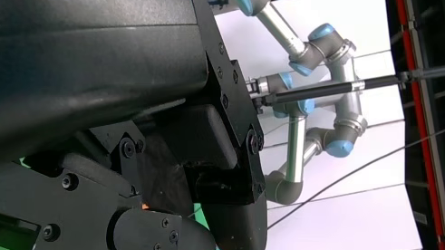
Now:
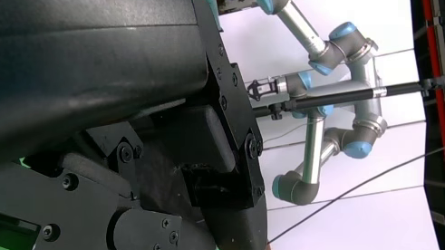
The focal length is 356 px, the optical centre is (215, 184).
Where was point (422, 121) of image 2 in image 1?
[401, 120]
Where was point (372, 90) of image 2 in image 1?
[351, 83]
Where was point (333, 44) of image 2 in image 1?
[312, 45]
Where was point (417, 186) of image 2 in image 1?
[398, 184]
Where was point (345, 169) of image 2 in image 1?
[327, 168]
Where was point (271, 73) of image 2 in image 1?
[252, 74]
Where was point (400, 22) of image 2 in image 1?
[376, 24]
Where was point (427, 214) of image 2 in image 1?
[409, 214]
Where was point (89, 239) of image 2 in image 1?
on the gripper
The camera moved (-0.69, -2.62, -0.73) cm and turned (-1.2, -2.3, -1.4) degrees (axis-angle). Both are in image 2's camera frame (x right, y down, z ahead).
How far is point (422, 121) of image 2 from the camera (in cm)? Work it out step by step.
Same point in image 1: (401, 120)
Lens distortion: small
With the camera's turn undone = (401, 120) rotated by (1.2, 2.3, 1.4) degrees = (422, 116)
Parallax in y = 116 - 121 = -5 px, too small to triangulate
Depth by eye ~ 194.9 cm
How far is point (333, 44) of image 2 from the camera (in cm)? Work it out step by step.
Same point in image 1: (312, 45)
Lens distortion: small
With the camera's turn undone = (312, 45) rotated by (1.2, 2.3, 1.4) degrees = (332, 37)
Parallax in y = 37 - 44 = -7 px, too small to triangulate
Depth by eye ~ 162.0 cm
